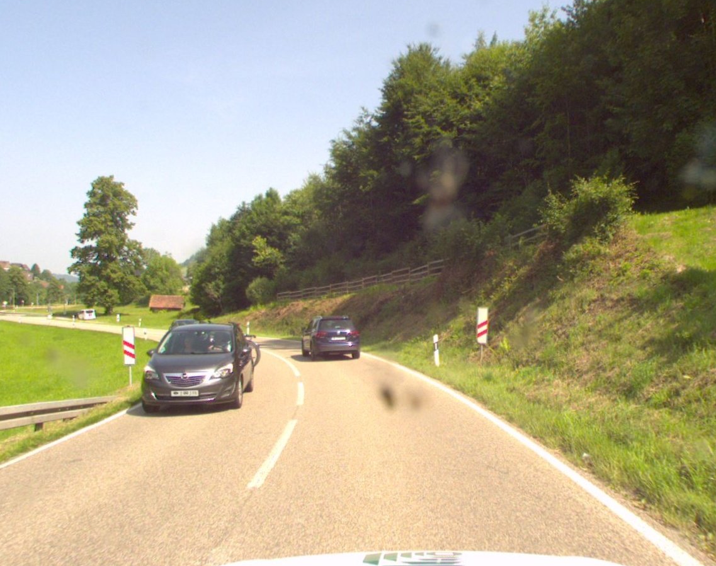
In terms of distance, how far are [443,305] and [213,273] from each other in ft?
179

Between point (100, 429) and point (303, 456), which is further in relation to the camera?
point (100, 429)

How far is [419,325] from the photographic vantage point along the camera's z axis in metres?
27.7

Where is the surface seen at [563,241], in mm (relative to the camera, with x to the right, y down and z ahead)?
(6337, -1237, 18416)

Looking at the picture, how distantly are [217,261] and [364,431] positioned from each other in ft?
233

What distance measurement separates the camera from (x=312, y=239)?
65.9 meters

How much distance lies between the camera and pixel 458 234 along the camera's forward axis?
1122 inches

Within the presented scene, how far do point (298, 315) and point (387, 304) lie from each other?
17122 millimetres

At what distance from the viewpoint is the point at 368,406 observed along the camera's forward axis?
1092 cm

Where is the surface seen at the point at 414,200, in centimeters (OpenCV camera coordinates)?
(488, -689, 5207)

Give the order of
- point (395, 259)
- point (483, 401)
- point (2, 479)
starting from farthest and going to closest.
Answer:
1. point (395, 259)
2. point (483, 401)
3. point (2, 479)

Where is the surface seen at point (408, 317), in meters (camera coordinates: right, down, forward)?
(2.58, 1.74, 30.22)

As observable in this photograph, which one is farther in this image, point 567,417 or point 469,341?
point 469,341

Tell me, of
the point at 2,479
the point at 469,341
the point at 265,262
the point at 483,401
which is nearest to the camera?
the point at 2,479

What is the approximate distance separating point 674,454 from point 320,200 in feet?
193

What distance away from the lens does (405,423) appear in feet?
29.8

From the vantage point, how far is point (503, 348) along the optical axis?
15.1 meters

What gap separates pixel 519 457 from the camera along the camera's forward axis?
6.46 metres

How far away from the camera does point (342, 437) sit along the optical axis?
26.5ft

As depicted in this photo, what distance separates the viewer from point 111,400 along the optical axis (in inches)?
507

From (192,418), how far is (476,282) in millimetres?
17214

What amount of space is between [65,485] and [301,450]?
250 cm

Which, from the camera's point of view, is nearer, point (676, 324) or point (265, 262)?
point (676, 324)
